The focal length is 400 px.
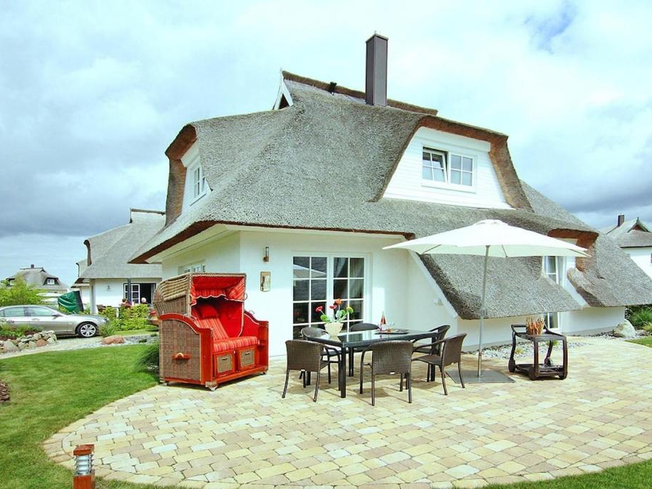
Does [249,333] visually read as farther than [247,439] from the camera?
Yes

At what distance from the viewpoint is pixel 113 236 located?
3023 cm

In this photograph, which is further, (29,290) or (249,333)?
(29,290)

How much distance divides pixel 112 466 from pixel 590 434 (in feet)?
16.3

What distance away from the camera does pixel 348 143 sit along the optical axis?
1121cm

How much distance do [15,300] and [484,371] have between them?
23.7 meters

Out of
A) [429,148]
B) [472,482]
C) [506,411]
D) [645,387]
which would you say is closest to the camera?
[472,482]

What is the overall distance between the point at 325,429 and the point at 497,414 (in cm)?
226

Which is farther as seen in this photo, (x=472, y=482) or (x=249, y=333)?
(x=249, y=333)

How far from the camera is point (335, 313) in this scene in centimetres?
662

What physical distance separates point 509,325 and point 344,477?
8.23 metres

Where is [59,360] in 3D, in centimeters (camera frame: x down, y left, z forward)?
(274, 630, 964)

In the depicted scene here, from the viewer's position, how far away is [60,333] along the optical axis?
16486 millimetres

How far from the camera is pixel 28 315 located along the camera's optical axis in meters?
15.7

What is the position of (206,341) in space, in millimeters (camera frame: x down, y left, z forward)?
(1551, 1909, 6440)

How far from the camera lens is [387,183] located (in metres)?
10.4

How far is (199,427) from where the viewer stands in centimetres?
479

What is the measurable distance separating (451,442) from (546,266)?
9067mm

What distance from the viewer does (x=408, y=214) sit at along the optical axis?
10.1 metres

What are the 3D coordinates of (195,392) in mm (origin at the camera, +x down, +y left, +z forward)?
(2347, 2065, 6398)

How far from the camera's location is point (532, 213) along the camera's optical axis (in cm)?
1247

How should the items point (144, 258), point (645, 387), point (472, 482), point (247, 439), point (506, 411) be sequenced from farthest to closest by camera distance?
point (144, 258) > point (645, 387) > point (506, 411) > point (247, 439) > point (472, 482)

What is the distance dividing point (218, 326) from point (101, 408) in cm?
235
